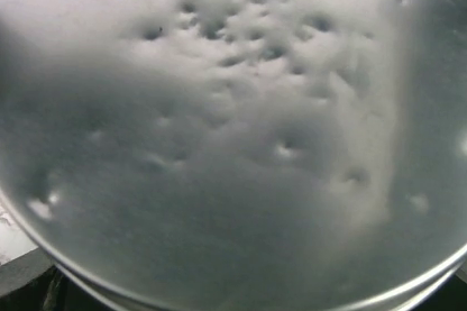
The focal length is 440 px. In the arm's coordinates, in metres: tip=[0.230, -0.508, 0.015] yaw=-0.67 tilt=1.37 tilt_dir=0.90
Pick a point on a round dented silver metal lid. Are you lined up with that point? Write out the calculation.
Round dented silver metal lid: at (256, 104)
Going straight down, the gripper lands at: (259, 212)
Offset right in the picture ≈ 0.001 m
Offset up in the picture ≈ -0.018 m, after correcting for the viewing angle (in raw pixels, the point is above the landing spot)
Picture right, in the arm's axes = (cos(yaw), sin(yaw)) = (cos(-0.67), sin(-0.67)) = (0.784, -0.621)
Picture up, in the arm's axes = (-sin(yaw), cos(yaw)) = (0.621, 0.784)
Move = offset right × picture right + offset up × picture up = 0.001 × (0.784, -0.621) + (-0.018) × (0.621, 0.784) = (-0.010, -0.015) m
Goal = tip + move = (0.230, -0.508) + (-0.010, -0.015) = (0.220, -0.523) m
Distance to move = √((-0.010)² + (-0.015)²) = 0.018 m
Lined up (within 0.02 m)? 0.018 < 0.02, so yes
